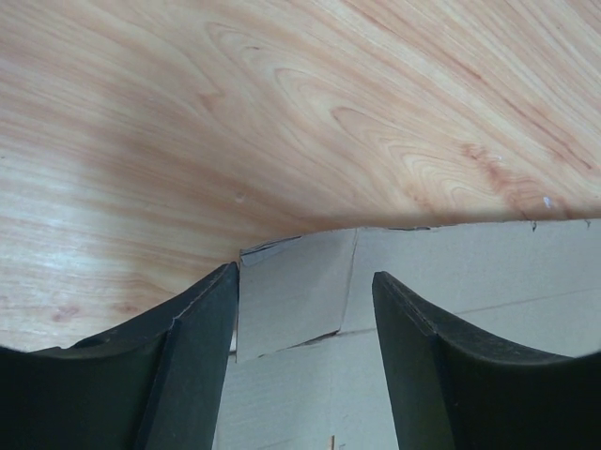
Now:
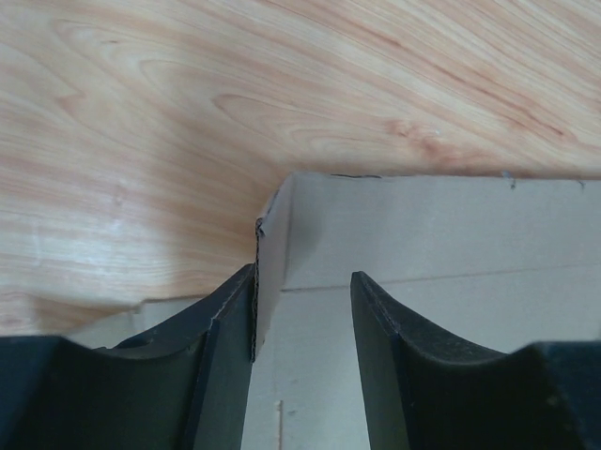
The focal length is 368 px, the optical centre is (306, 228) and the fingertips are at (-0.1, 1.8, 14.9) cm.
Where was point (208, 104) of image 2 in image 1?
[326, 114]
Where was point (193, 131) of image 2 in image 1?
[311, 138]
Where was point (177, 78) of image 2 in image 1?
[304, 87]
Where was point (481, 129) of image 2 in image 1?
[532, 158]
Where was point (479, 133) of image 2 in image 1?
[530, 161]
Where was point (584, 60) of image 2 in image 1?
out of view
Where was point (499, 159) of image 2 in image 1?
[542, 186]
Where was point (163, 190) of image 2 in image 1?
[278, 190]
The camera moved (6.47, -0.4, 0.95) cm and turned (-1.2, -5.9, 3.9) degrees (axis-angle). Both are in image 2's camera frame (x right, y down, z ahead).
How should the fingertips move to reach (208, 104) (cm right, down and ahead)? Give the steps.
In image 1: (326, 114)
Lens distortion: small
With the camera's turn undone = (326, 114) rotated by (1.2, 5.9, -3.9) degrees = (356, 102)
Shift in x = 356 − 208 = 148 px
Pixels from centre = 356 − 306 = 50 px
Depth = (focal length × move right − pixels from centre × move ahead) / shift = (368 × 6.47 − 50 × 0.95) / 148 = (2380.96 − 47.5) / 148 = 2333.46 / 148 = 15.8 cm
Right of the camera = (x − centre x) × depth / focal length = (208 − 306) × 15.8 / 368 = -4.2 cm
Down from the camera = (y − centre y) × depth / focal length = (104 − 228) × 15.8 / 368 = -5.3 cm
From the fingertips = (right, down, depth) − fingertips = (-4.2, -5.3, 15.8) − (-0.1, 1.8, 14.9) = (-4.1, -7.1, 0.9) cm
Would the fingertips close on that exact spot? no
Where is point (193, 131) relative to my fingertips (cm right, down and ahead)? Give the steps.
In image 1: (311, 138)
Lens distortion: small
With the camera's turn undone = (311, 138) rotated by (1.2, 5.9, -3.9) degrees = (343, 128)
Shift in x = 343 − 193 = 150 px
Pixels from centre = 343 − 306 = 37 px
Depth = (focal length × move right − pixels from centre × move ahead) / shift = (368 × 6.47 − 37 × 0.95) / 150 = (2380.96 − 35.15) / 150 = 2345.81 / 150 = 15.6 cm
Right of the camera = (x − centre x) × depth / focal length = (193 − 306) × 15.6 / 368 = -4.8 cm
Down from the camera = (y − centre y) × depth / focal length = (131 − 228) × 15.6 / 368 = -4.1 cm
From the fingertips = (right, down, depth) − fingertips = (-4.8, -4.1, 15.6) − (-0.1, 1.8, 14.9) = (-4.7, -5.9, 0.7) cm
Would the fingertips close on that exact spot? no
